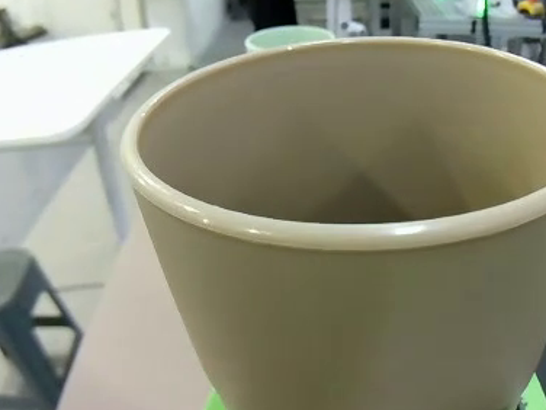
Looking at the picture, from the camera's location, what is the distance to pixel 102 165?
3.695 feet

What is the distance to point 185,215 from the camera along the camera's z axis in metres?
0.063

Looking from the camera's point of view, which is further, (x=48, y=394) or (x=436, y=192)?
(x=48, y=394)

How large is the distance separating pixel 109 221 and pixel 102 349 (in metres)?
1.796

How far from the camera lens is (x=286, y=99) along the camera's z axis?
11.6 centimetres

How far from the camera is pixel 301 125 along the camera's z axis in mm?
119

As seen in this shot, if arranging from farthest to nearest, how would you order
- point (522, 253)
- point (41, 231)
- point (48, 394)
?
point (41, 231)
point (48, 394)
point (522, 253)

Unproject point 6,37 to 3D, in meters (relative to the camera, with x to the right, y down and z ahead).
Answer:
(-2.334, -1.417, 4.040)

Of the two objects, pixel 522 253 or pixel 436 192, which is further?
pixel 436 192

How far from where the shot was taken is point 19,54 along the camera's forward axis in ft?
4.142

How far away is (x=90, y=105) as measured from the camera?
886 mm

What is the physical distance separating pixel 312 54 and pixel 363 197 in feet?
0.121

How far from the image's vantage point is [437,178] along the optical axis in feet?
0.394

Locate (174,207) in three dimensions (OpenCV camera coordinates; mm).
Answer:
(-12, 0, 64)

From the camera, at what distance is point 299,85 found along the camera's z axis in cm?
11.5

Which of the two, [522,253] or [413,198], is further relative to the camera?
[413,198]

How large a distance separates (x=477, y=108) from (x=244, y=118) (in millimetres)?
50

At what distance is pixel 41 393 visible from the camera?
1220mm

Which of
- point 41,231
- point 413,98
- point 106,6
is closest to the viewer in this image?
point 413,98

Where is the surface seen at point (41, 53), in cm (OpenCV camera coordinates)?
(-59.8, -38.0, 123.2)

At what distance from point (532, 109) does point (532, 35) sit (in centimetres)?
200.7

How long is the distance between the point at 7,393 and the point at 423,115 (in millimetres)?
1589

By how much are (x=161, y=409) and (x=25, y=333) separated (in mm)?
1018
